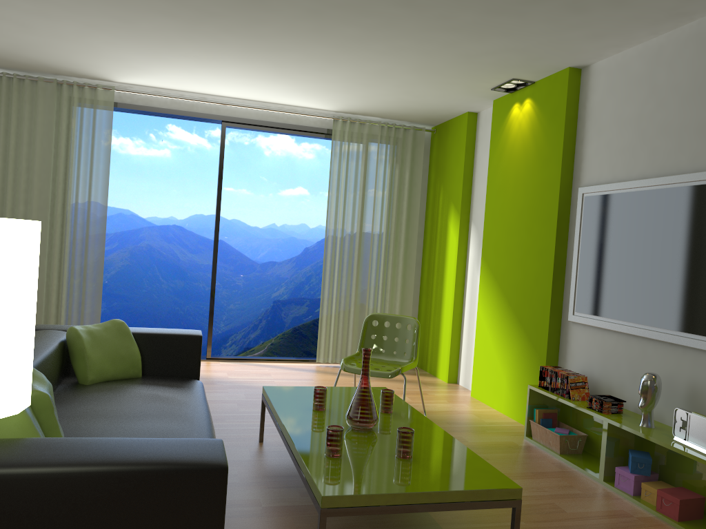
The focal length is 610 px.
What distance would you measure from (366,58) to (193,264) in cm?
843

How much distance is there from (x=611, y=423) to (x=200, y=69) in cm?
405

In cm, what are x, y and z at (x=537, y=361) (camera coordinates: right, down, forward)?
(135, 72, 449)

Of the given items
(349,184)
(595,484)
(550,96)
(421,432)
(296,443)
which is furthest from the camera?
(349,184)

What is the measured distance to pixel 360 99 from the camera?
571 cm

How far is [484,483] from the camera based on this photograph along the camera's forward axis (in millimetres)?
2407

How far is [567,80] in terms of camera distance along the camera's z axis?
435cm

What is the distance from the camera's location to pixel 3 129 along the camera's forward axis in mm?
5500

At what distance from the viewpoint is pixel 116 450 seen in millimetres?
1675

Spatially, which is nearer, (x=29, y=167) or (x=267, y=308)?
(x=29, y=167)

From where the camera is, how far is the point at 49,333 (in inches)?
138

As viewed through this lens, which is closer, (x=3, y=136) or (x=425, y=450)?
(x=425, y=450)

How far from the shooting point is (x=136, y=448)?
171cm

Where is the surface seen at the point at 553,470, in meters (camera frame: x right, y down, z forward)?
(1.20, 1.23, 3.65)

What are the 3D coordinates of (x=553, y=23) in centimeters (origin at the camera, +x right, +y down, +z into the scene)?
(117, -141, 357)

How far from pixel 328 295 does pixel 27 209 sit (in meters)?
2.95

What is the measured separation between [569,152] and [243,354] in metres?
9.29

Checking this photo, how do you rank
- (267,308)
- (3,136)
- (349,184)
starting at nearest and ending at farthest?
(3,136), (349,184), (267,308)

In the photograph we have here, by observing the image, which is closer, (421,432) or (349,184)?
(421,432)

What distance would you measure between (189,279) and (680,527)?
1041 centimetres

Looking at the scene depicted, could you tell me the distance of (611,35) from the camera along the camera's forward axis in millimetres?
3697

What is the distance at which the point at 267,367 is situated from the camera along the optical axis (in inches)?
240

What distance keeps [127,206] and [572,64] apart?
9.36 metres
